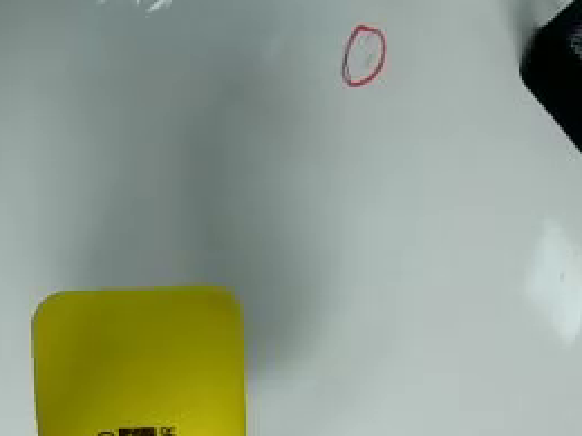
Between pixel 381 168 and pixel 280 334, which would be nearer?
pixel 280 334

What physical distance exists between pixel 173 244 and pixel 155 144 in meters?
0.04

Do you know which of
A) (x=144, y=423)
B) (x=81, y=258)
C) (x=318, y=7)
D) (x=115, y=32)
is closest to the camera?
(x=144, y=423)

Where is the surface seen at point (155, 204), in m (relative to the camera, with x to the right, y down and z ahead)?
(-0.055, -0.006, 0.190)

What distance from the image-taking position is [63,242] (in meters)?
0.18

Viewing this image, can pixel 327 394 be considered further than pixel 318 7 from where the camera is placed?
No

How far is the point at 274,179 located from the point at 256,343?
2.75 inches

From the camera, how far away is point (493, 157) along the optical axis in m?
0.24

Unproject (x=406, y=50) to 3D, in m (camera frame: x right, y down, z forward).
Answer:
(0.068, -0.092, 0.246)

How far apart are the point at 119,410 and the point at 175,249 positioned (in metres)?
0.11

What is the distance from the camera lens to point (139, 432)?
8.1 centimetres

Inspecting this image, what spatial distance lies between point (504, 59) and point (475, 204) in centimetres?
10.9

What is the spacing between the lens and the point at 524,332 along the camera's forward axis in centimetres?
22.7

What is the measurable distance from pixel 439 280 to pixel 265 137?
0.341ft

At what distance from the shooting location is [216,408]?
8.7 cm

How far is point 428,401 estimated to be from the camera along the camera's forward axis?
20.3cm

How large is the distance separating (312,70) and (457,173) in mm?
88

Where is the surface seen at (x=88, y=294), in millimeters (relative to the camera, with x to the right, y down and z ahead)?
(-41, 15, 88)

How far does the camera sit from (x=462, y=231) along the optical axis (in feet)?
0.75

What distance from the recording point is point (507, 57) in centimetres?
27.1

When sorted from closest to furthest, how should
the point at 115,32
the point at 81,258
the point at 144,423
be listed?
1. the point at 144,423
2. the point at 81,258
3. the point at 115,32

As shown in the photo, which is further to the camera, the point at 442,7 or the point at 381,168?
the point at 442,7

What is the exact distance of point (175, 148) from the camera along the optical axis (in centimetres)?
19.8
